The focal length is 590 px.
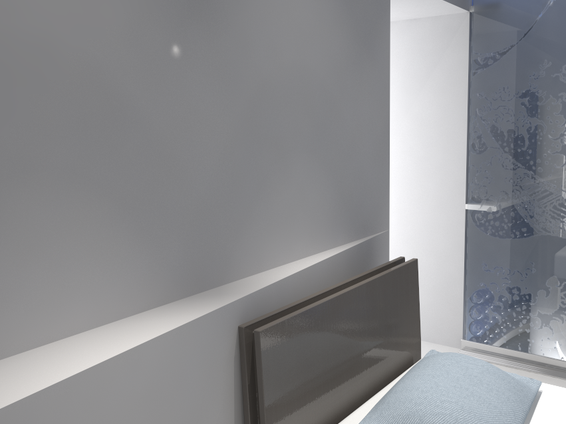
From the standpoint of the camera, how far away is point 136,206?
1.56 metres

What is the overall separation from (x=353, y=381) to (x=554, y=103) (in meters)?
1.93

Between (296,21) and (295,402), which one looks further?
(296,21)

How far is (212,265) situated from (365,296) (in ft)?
2.02

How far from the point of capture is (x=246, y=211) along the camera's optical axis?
1.90 metres

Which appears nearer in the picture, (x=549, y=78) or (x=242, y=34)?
(x=242, y=34)

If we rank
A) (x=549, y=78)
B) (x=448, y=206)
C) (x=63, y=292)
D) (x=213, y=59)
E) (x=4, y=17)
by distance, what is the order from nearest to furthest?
(x=4, y=17), (x=63, y=292), (x=213, y=59), (x=549, y=78), (x=448, y=206)

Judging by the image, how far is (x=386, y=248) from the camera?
2.68 meters

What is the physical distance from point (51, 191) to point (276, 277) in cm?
80

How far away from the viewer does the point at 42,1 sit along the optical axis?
1309mm

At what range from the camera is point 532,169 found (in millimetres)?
3169

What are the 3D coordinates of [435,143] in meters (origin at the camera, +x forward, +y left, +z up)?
(3.51, -0.92, 0.41)

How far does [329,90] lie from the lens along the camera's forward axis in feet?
7.31

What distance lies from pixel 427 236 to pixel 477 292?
0.44 metres

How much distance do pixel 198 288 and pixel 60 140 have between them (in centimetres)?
61

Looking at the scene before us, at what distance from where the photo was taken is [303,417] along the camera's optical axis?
1.83 metres

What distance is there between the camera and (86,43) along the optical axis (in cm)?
140

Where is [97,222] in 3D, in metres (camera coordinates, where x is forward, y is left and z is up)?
(1.47, 0.46, -0.03)

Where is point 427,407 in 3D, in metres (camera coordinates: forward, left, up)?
(1.72, -0.42, -0.57)

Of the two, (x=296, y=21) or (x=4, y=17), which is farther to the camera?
(x=296, y=21)

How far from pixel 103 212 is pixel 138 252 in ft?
0.51

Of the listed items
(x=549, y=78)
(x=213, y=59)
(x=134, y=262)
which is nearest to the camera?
(x=134, y=262)

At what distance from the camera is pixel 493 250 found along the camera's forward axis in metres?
3.36
